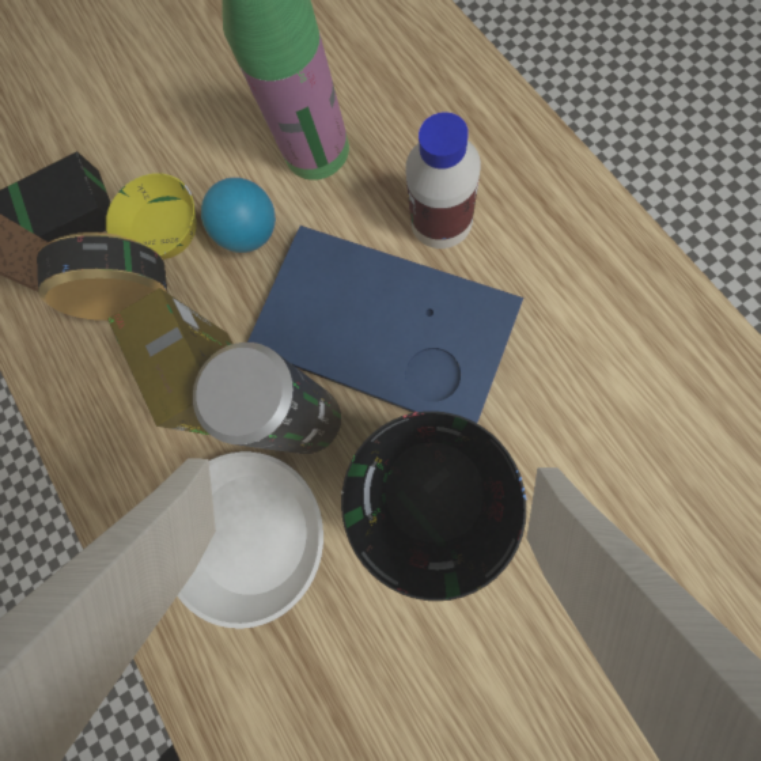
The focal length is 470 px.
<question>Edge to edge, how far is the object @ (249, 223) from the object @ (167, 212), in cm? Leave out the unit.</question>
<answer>1.4</answer>
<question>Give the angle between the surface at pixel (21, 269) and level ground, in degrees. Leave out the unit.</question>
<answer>90</answer>
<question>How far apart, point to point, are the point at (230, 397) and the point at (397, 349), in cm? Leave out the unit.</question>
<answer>14.9</answer>
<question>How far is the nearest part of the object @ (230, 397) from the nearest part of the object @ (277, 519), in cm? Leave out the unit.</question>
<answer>0.8</answer>
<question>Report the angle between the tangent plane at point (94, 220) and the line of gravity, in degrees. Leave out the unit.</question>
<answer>0</answer>
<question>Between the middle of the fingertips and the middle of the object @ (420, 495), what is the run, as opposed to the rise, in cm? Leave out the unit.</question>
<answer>1.7</answer>
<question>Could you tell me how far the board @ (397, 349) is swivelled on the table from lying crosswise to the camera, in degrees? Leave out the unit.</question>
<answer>22</answer>
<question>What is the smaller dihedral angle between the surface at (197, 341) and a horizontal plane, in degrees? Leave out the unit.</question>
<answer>90</answer>
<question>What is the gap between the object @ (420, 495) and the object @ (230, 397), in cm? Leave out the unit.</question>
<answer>4.0</answer>
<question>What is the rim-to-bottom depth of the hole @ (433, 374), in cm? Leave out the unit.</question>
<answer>0.5</answer>
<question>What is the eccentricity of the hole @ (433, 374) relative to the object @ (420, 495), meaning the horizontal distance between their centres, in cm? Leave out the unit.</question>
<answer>8.4</answer>
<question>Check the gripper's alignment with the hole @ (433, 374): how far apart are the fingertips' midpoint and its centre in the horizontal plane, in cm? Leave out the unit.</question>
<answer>8.0</answer>
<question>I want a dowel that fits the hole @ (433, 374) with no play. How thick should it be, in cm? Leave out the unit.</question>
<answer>4.0</answer>
